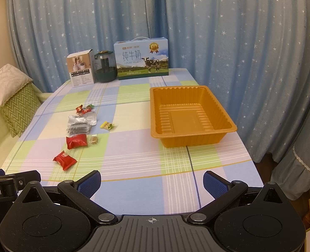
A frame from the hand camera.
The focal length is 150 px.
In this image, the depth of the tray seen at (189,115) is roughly 525 millimetres.
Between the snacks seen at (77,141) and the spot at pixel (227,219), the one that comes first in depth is the spot at pixel (227,219).
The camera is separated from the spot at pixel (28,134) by 487 millimetres.
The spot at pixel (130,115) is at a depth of 542 millimetres.
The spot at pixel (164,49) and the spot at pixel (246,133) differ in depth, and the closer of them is the spot at pixel (164,49).
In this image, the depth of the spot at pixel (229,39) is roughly 783 millimetres.
